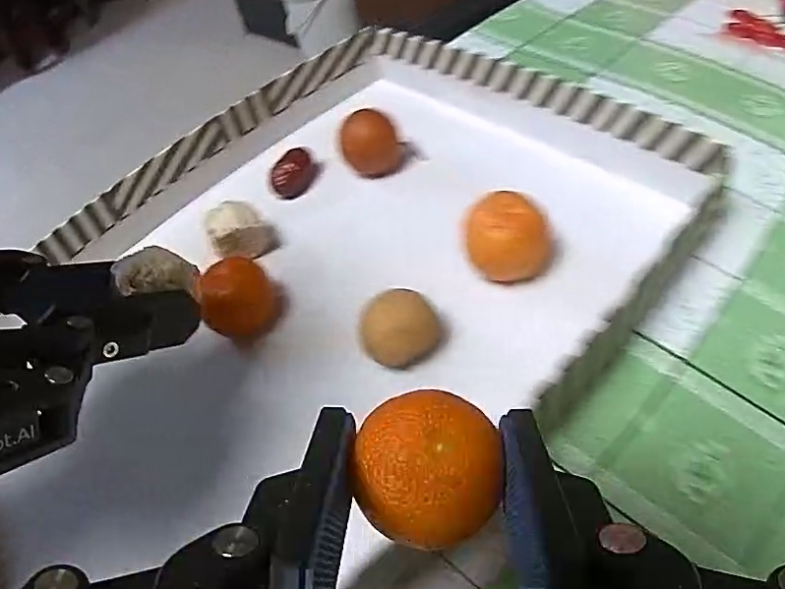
Input: Could a parallel gripper set to 0.05m close around the brown fruit near <370, 146>?
Output: Yep.
Input: depth of the small orange near <239, 301>
(Unit: m)
Output: 0.224
